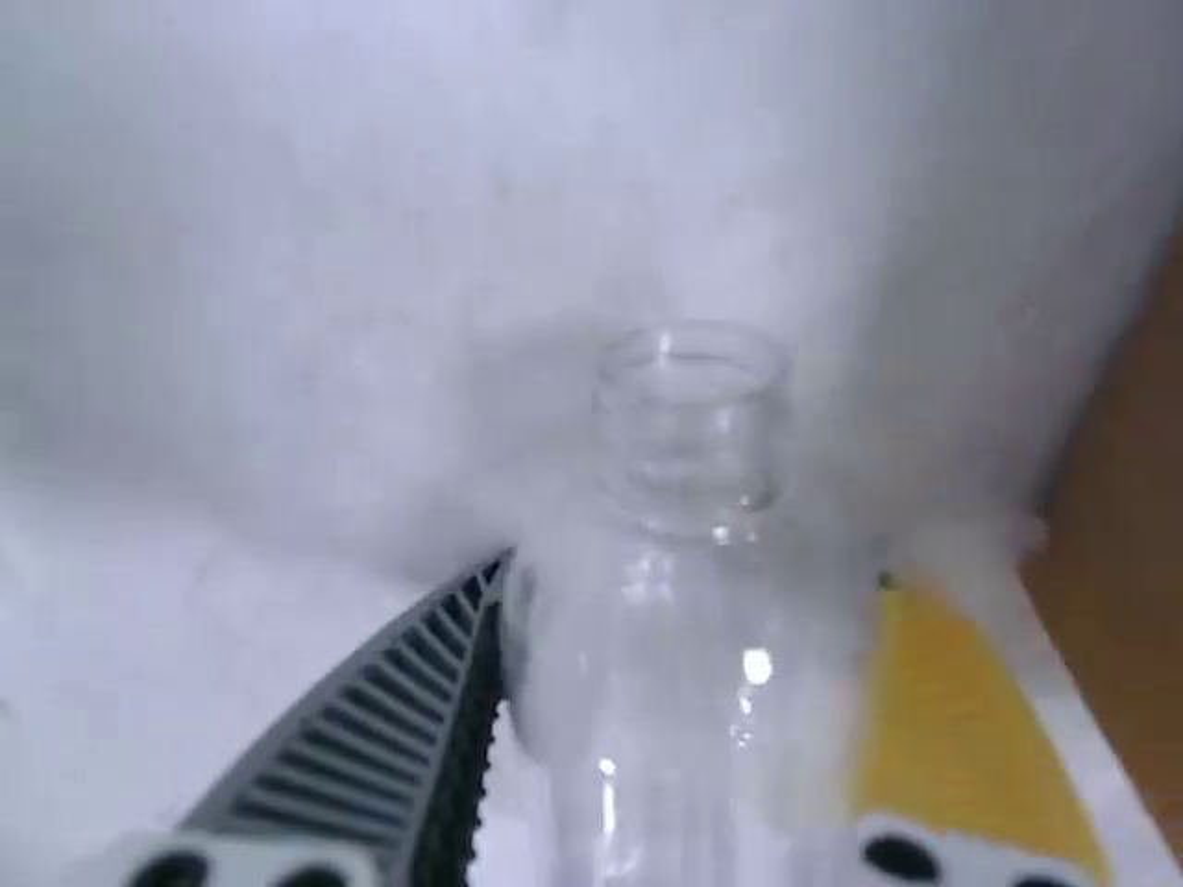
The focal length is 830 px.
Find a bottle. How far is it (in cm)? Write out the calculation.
Location: (651, 636)
Opposite edges: (503, 604), (784, 604)
Span in the image = 784 - 503 = 281 px
Real span ~ 3.6 cm
Depth = focal length * real span / span in the image = 830 * 3.6 / 281 = 10.6 cm
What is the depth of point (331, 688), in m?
0.094
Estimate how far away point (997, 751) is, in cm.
8.5
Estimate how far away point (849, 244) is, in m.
0.096
